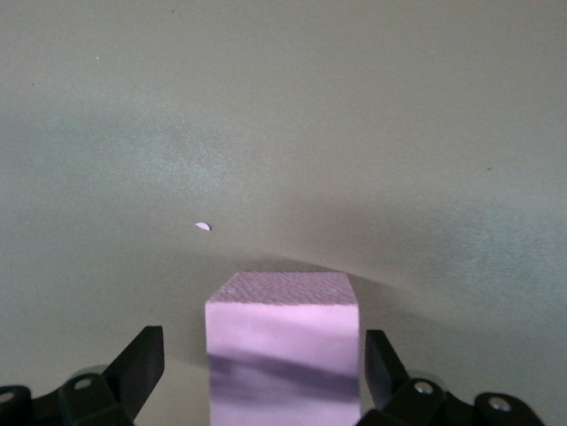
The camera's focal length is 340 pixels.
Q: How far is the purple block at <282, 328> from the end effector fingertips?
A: ~40 millimeters
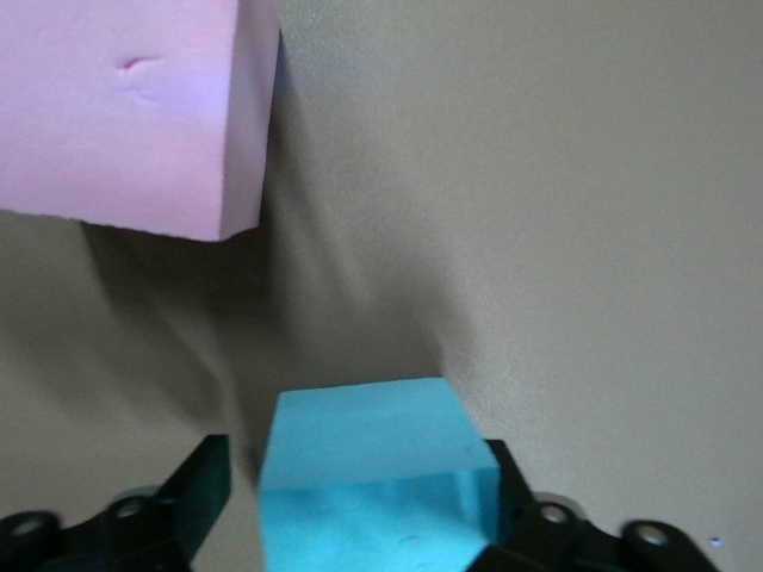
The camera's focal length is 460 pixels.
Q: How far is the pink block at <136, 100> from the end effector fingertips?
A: ~130 millimeters
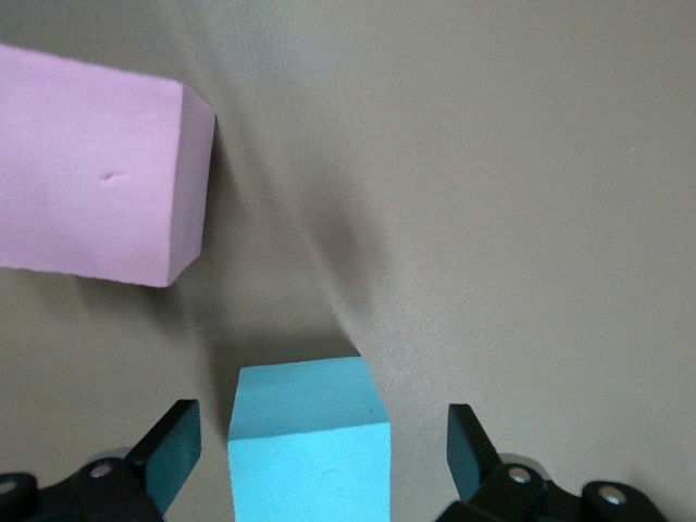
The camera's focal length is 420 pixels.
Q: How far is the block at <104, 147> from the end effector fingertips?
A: ~122 millimeters
